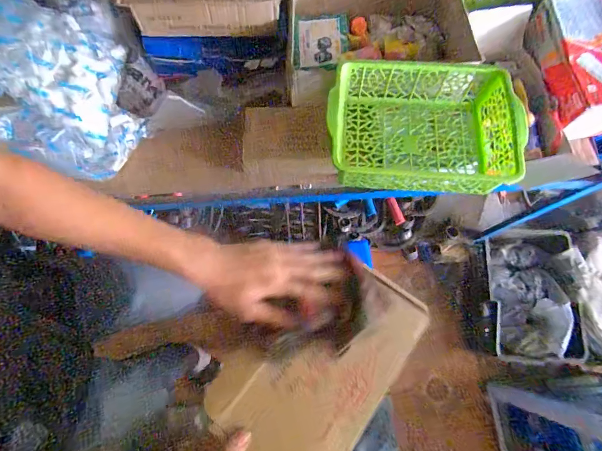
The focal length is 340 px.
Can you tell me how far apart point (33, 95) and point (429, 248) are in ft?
3.732

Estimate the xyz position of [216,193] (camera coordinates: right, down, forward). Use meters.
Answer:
(-0.179, -0.069, 0.719)

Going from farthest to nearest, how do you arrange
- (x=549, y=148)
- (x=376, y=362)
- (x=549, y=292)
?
(x=549, y=292) > (x=549, y=148) > (x=376, y=362)

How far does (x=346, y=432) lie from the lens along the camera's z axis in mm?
370

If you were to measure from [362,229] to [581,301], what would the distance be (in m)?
0.725

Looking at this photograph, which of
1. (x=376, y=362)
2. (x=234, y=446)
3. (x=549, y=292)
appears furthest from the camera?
(x=549, y=292)

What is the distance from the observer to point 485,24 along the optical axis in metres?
0.678

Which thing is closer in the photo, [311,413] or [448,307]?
[311,413]

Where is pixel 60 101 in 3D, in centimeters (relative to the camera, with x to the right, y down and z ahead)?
(-41.6, -21.4, 58.4)

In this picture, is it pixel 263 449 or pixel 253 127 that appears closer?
pixel 263 449

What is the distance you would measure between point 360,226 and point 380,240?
8.8 centimetres

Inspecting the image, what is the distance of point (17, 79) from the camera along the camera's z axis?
57.1 centimetres

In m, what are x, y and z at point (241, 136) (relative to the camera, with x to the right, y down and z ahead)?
(-0.126, -0.189, 0.720)

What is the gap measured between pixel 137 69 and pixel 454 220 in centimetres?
102.2

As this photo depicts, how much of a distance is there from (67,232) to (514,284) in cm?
130.3

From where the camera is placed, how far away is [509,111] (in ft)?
1.816

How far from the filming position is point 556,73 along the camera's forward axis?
653 millimetres

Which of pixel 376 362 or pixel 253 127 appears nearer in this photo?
pixel 376 362

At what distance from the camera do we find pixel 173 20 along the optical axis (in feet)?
2.040

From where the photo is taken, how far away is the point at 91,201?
36.7 centimetres

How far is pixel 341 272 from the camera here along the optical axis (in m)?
0.446

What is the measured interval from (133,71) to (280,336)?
0.617 metres

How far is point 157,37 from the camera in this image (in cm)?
64.8
